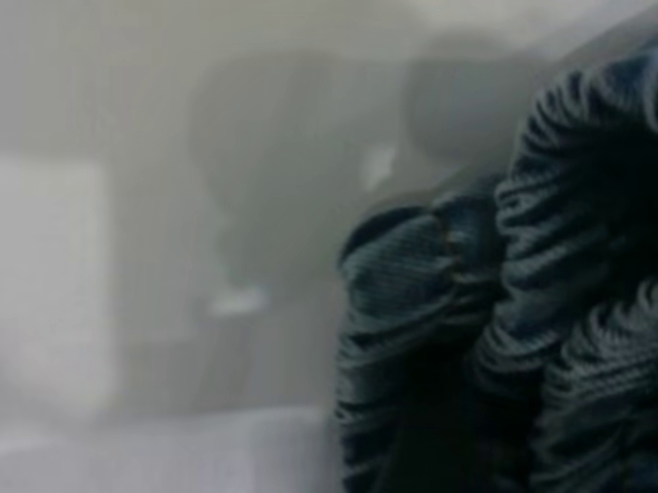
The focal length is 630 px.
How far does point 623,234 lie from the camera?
0.099 metres

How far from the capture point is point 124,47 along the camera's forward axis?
0.091m

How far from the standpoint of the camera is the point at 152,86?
93 mm

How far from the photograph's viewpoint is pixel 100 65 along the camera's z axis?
91 millimetres

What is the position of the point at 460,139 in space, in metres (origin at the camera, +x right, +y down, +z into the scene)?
(0.022, -0.020, 0.110)

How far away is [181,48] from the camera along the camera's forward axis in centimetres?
9.5

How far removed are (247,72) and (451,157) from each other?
38 millimetres

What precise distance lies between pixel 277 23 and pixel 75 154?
3.7cm

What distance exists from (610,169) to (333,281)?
4.8 centimetres

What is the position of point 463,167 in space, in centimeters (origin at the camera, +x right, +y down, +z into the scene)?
(2.2, -1.5, 11.1)

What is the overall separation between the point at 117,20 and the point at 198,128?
1.9 cm

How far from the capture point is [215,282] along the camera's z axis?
0.340ft

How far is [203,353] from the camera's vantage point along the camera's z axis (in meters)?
0.105

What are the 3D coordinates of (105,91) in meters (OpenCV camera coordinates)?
(-0.033, -0.023, 0.091)

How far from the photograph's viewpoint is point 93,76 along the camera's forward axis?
0.091 meters

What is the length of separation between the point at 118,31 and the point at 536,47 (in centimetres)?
7.1

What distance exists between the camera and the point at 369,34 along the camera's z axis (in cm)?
10.5

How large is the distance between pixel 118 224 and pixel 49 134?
0.63 inches
